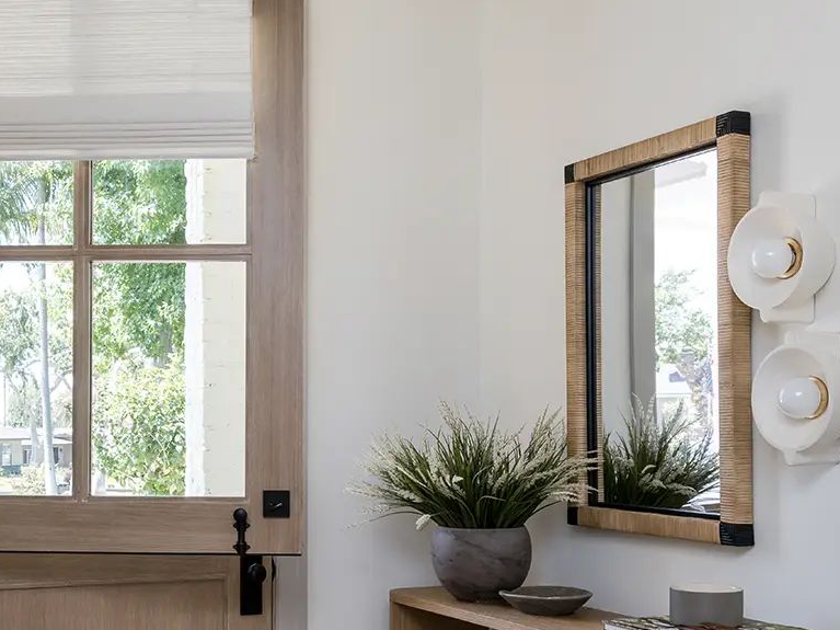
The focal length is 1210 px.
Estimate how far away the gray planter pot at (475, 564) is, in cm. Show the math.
Edge pixels: (432, 564), (531, 564)
True span ≈ 23.1 cm
Span in the image = 531 − 432 = 99 px
Depth = focal length × true span / span in the image = 1210 × 23.1 / 99 = 282.3 cm
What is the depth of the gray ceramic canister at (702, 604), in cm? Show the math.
Edge pixels: (669, 605), (743, 608)
True span ≈ 13.6 cm
Span in the image = √((743 − 669)² + (608 − 605)²) = 74 px
Depth = focal length × true span / span in the image = 1210 × 13.6 / 74 = 222.4 cm
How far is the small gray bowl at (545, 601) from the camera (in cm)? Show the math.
Edge pixels: (500, 598), (590, 600)
True span ≈ 19.7 cm
Span in the image = √((590 − 500)² + (600 − 598)²) = 90 px
Depth = focal length × true span / span in the image = 1210 × 19.7 / 90 = 264.9 cm
